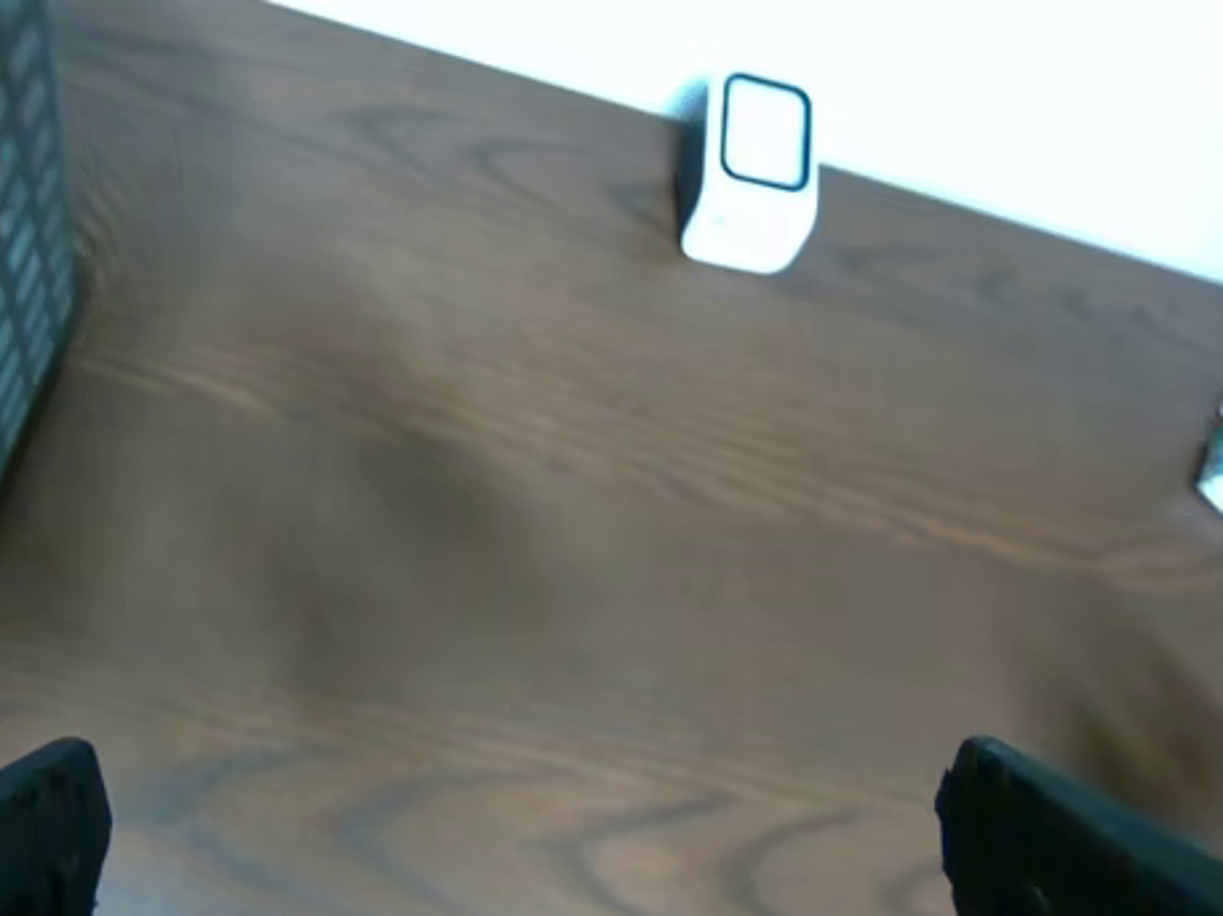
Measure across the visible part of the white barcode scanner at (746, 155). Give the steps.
True size: about 13.8 cm
Endpoints: (746, 73), (746, 271)
Size in pixels = 271 - 73 = 198 px
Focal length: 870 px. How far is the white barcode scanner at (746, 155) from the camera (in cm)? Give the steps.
Depth = focal length * true size / size in pixels = 870 * 13.8 / 198 = 60.6 cm
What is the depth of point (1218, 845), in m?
0.550
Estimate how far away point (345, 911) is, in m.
0.410
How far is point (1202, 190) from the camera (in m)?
0.731
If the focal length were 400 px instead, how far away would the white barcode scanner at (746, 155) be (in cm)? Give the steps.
Depth = focal length * true size / size in pixels = 400 * 13.8 / 198 = 27.9 cm
